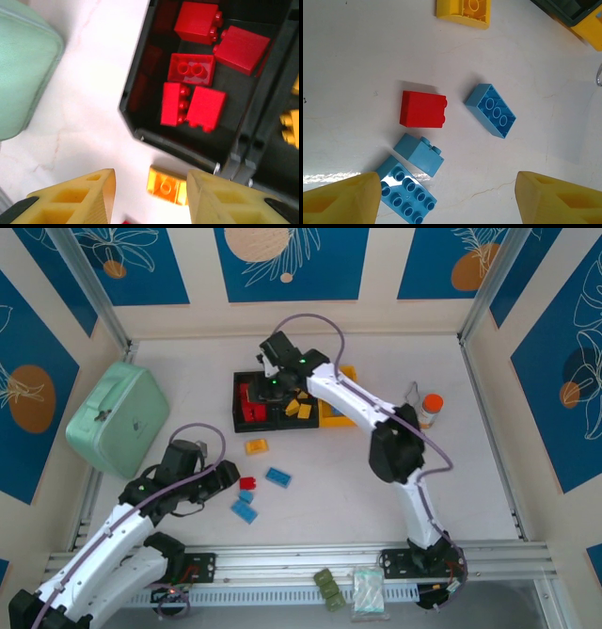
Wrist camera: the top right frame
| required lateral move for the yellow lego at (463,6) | right |
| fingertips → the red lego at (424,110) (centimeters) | 9.6 |
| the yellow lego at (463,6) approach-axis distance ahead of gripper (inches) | 5.8 |
